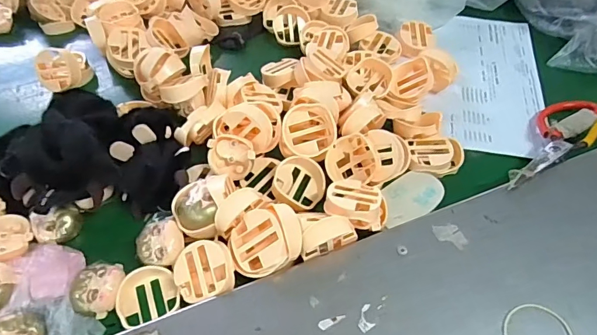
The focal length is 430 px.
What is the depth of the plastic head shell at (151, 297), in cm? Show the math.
Edges: (115, 309), (177, 286)
Real size: about 6.1 cm
Size in pixels = sqrt((177 - 115)^2 + (309 - 286)^2) = 66 px
Distance = focal length * real size / size in pixels = 430 * 6.1 / 66 = 39.7 cm
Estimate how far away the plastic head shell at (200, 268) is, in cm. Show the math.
Edges: (200, 240), (200, 301)
Real size: about 5.7 cm
Size in pixels = 301 - 240 = 61 px
Distance = focal length * real size / size in pixels = 430 * 5.7 / 61 = 40.2 cm
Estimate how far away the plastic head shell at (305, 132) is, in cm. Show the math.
Edges: (315, 103), (315, 160)
Real size: about 6.2 cm
Size in pixels = 160 - 103 = 57 px
Distance = focal length * real size / size in pixels = 430 * 6.2 / 57 = 46.8 cm
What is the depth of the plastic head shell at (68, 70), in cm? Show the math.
Edges: (35, 70), (93, 70)
Real size: about 7.8 cm
Size in pixels = 93 - 35 = 58 px
Distance = focal length * real size / size in pixels = 430 * 7.8 / 58 = 57.8 cm
